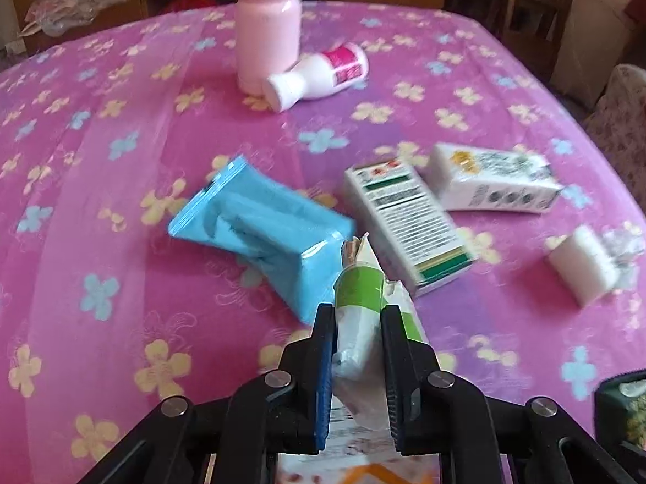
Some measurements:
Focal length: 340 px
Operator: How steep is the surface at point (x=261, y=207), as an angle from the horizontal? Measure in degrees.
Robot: 18 degrees
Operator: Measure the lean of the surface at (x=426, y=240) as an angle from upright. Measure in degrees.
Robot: 89 degrees
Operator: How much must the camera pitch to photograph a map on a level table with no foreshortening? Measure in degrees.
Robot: 34 degrees
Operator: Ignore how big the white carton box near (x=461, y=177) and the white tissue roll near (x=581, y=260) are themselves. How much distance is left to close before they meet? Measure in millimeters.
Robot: 40 millimeters
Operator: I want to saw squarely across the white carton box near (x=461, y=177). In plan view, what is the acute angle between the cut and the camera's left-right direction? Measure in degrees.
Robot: 84 degrees
